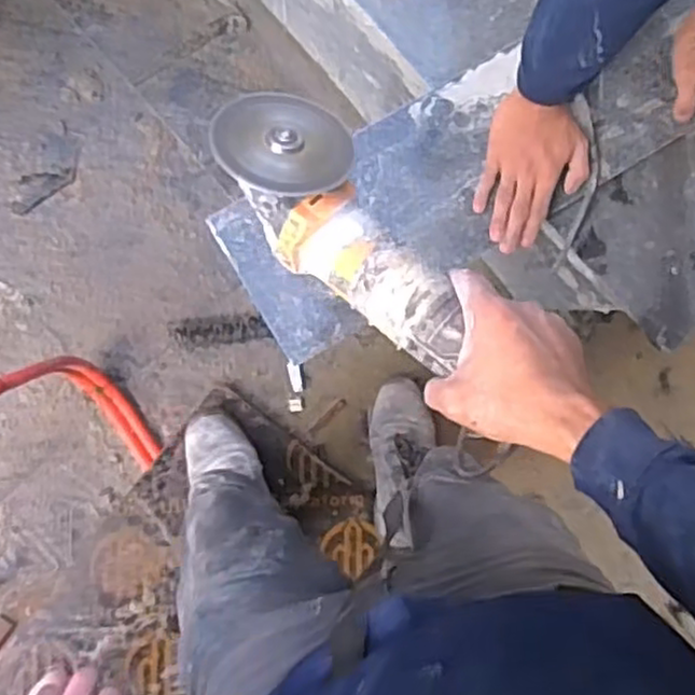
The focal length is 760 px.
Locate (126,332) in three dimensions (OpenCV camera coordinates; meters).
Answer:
(-0.396, -0.031, 1.409)

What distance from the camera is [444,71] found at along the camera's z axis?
806 millimetres

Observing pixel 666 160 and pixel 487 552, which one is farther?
pixel 666 160

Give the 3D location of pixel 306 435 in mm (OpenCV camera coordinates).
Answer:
(-72, 158, 1415)

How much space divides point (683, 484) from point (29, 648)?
1279mm

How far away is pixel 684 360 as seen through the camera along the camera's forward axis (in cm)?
148.8

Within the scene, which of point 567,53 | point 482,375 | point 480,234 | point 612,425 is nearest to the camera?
point 612,425

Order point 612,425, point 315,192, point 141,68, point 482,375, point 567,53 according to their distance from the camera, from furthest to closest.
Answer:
point 141,68
point 567,53
point 315,192
point 482,375
point 612,425

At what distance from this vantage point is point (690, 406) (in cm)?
148.7

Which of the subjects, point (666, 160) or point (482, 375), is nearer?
point (482, 375)

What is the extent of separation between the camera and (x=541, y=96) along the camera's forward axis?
0.702 m

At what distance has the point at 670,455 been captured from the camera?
0.423 metres

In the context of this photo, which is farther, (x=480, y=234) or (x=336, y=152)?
(x=480, y=234)

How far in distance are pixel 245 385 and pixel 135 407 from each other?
0.645 feet

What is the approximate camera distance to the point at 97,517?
4.604 ft

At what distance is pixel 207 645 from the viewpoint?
64.5 cm

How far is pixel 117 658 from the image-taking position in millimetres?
1393

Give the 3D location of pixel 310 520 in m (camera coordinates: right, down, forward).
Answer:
(-0.063, 0.310, 1.417)

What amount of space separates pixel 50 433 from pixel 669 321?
1.084 m

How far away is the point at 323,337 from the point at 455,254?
0.540 feet

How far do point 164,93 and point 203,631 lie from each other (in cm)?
104.0

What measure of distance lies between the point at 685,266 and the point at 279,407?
0.793m

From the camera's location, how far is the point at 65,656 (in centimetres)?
136.6
